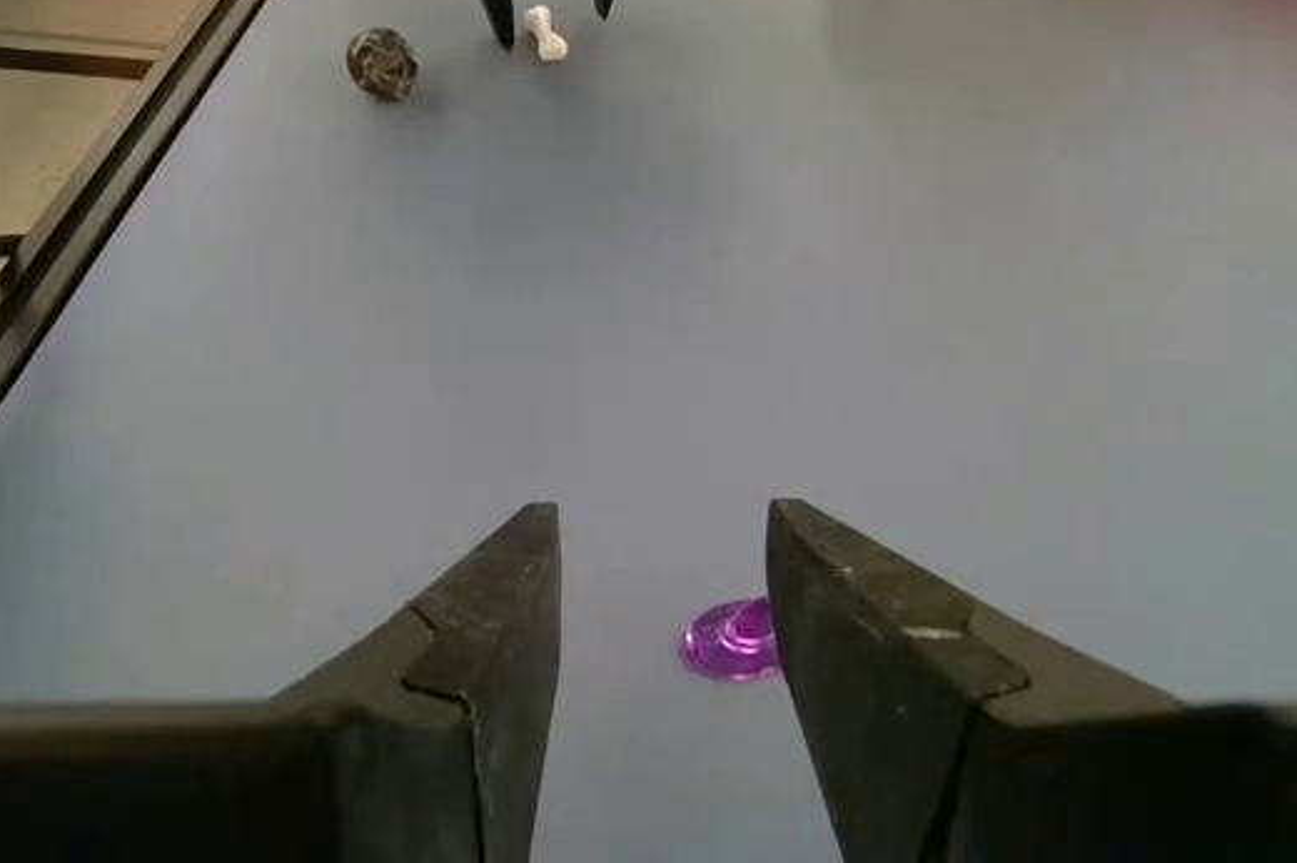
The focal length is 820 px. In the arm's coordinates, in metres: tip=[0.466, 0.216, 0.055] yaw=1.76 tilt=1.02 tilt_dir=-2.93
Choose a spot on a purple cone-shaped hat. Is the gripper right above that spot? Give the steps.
Purple cone-shaped hat: at (734, 639)
Going straight down, the gripper lands at: (650, 673)
Error right in the image ≈ 0.016 m
Error up in the image ≈ 0.005 m
Image right, in the arm's axes = (cos(yaw), sin(yaw)) = (cos(1.76), sin(1.76)) = (-0.188, 0.982)
Image up, in the arm's axes = (-sin(yaw), cos(yaw)) = (-0.982, -0.188)
Move = error right × image right + error up × image up = 0.016 × (-0.188, 0.982) + 0.005 × (-0.982, -0.188) = (-0.008, 0.015) m
Goal = tip + move = (0.466, 0.216) + (-0.008, 0.015) = (0.458, 0.231) m
Length of the move = √((-0.008)² + 0.015²) = 0.017 m
Lined up (within 0.02 m)? 0.017 < 0.02, so yes
